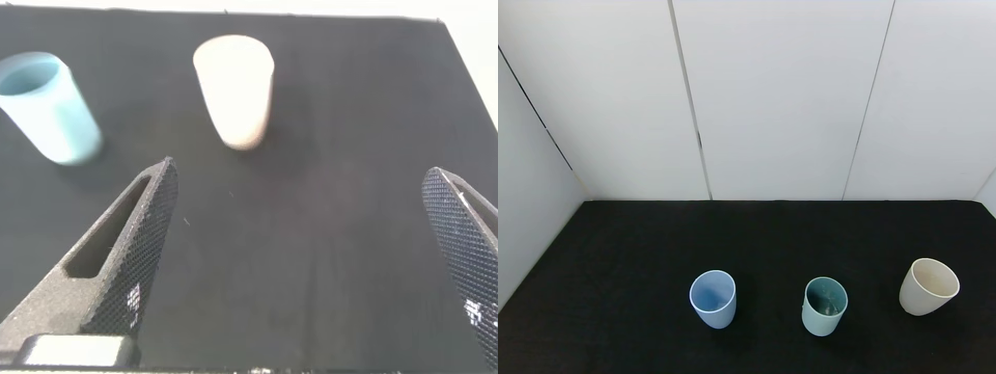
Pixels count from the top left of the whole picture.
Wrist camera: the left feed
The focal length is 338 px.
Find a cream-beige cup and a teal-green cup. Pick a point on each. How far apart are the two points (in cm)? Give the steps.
Cream-beige cup: at (234, 90), depth ≈ 33.9 cm
Teal-green cup: at (43, 106), depth ≈ 32.9 cm
Gap across the image ≈ 18.9 cm
Depth gap = 33.9 − 32.9 = 1.0 cm
Total distance = √(gap across the image² + depth gap²) = √(18.9² + 1.0²) = 18.9 cm
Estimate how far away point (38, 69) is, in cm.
35.7
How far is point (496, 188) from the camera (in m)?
0.39
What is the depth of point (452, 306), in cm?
31.1
